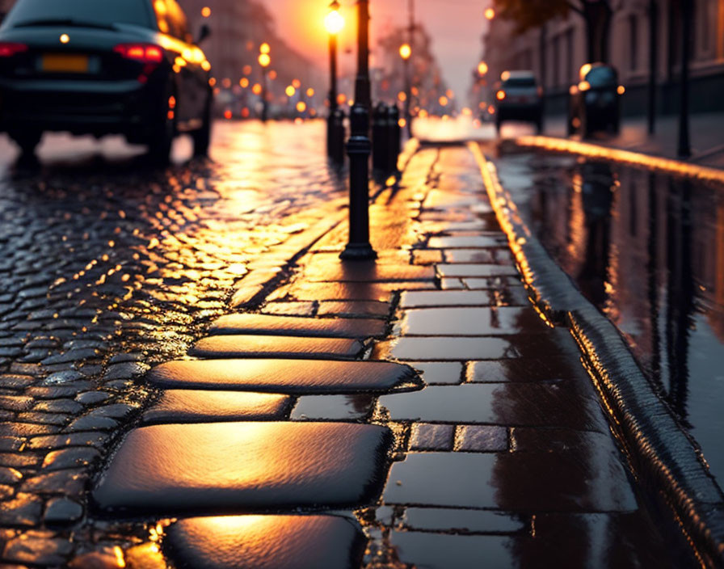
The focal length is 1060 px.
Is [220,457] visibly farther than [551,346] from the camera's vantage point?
No

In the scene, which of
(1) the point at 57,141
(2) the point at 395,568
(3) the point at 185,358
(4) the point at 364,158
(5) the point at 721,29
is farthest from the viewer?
(5) the point at 721,29

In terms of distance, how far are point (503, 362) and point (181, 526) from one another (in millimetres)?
1884

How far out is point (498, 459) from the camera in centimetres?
301

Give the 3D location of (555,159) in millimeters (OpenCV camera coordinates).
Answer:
(3429, -2212, 18844)

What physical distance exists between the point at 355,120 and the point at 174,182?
549 centimetres

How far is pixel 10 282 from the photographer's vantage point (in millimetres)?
5828

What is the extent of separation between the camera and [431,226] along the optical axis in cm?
848

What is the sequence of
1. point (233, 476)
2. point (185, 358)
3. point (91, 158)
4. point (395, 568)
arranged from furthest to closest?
point (91, 158), point (185, 358), point (233, 476), point (395, 568)

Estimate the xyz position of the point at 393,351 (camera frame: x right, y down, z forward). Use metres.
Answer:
(0.13, 0.27, 4.30)

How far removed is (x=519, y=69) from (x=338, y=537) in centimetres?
7801

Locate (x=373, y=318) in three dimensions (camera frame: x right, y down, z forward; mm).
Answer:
(54, 159, 4938)

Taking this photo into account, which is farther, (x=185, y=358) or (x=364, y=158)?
(x=364, y=158)

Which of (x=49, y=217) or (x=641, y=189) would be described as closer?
(x=49, y=217)

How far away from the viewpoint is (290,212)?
31.0 ft

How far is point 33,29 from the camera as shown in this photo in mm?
11930

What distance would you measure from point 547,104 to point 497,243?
5298 centimetres

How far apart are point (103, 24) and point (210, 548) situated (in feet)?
34.5

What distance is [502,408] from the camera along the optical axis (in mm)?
3479

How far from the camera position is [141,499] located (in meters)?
2.69

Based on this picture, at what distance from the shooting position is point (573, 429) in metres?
3.28

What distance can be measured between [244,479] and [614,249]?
5.22 meters

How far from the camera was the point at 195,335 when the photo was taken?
180 inches
